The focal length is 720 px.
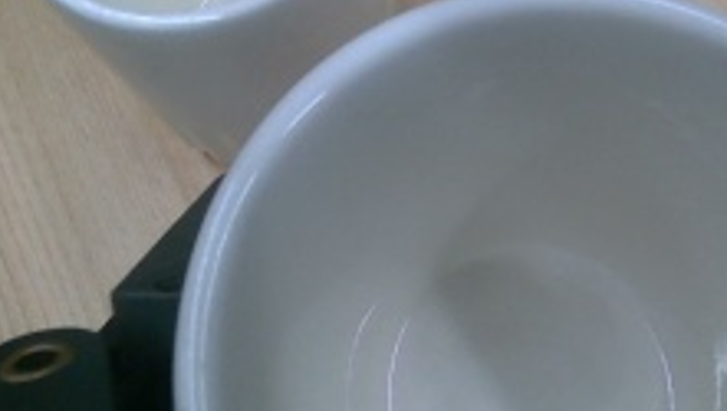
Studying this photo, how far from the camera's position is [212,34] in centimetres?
11.5

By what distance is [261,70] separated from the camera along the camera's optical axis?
128 millimetres

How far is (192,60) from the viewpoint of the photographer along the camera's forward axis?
4.83 inches

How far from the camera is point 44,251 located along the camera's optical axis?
0.183 meters

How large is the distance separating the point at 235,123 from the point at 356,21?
0.032m

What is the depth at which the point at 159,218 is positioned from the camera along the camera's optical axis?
7.17 inches

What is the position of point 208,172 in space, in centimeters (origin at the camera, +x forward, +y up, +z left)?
(18.4, 0.9, 3.7)

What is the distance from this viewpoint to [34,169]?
0.190 meters

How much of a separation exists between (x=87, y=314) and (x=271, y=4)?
0.096 meters

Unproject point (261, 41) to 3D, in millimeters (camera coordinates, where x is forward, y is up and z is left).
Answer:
(120, 27, 16)

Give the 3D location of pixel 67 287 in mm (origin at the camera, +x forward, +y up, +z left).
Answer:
(179, -18, 67)

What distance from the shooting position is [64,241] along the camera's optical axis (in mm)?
183

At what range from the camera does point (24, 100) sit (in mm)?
197

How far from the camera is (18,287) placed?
18.1 cm
